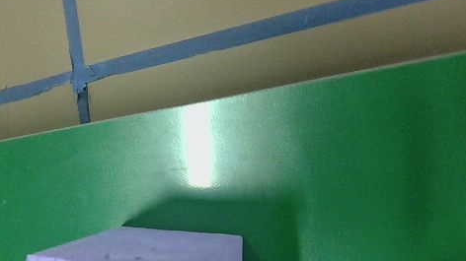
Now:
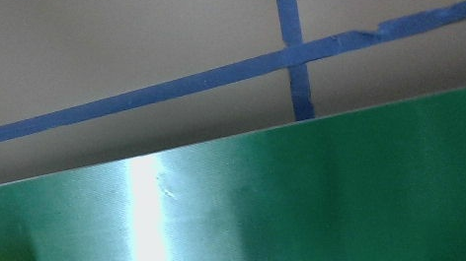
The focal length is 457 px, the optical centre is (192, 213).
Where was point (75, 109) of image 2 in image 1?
[232, 31]
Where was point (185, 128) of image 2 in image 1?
[377, 53]
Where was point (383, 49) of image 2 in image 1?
out of view
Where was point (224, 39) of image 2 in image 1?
out of view
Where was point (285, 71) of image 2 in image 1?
out of view
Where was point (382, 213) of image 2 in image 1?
out of view
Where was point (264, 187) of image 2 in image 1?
out of view
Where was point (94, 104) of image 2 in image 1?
[257, 24]
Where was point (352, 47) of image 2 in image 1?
out of view
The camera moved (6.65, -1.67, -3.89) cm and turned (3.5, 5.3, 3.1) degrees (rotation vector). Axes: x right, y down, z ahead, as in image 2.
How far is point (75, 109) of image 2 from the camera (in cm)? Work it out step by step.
Match in image 1: (232, 31)
Lens distortion: small
Without the rotation = (232, 31) rotated by (-3.5, -5.3, -3.1) degrees = (180, 62)
Disparity in x = 180 - 75 = 105 px
Pixels from centre = 180 - 192 = -12 px
Depth = (focal length * move right - pixels from centre * move ahead) / disparity = (457 * 6.65 - (-12) * (-3.89)) / 105 = (3039.05 - 46.68) / 105 = 2992.37 / 105 = 28.5 cm
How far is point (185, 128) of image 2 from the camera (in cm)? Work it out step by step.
Match in image 1: (377, 53)
Lens distortion: small
Without the rotation = (377, 53) rotated by (-3.5, -5.3, -3.1) degrees = (319, 80)
Disparity in x = 319 - 185 = 134 px
Pixels from centre = 319 - 192 = 127 px
Depth = (focal length * move right - pixels from centre * move ahead) / disparity = (457 * 6.65 - 127 * (-3.89)) / 134 = (3039.05 - (-494.03)) / 134 = 3533.08 / 134 = 26.4 cm
